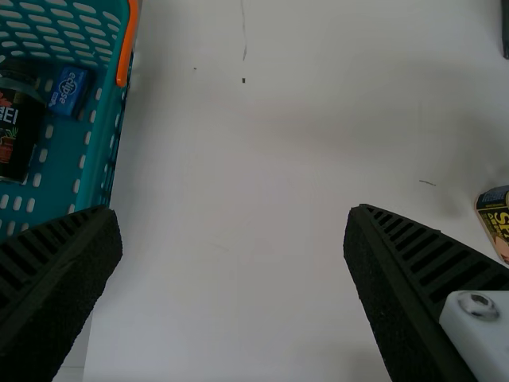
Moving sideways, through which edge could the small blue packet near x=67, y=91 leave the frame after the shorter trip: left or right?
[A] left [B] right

A

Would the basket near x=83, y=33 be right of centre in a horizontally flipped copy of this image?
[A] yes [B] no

A

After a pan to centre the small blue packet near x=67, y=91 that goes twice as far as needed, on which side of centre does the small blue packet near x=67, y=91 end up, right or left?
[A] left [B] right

B

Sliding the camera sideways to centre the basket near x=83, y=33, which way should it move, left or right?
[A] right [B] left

B

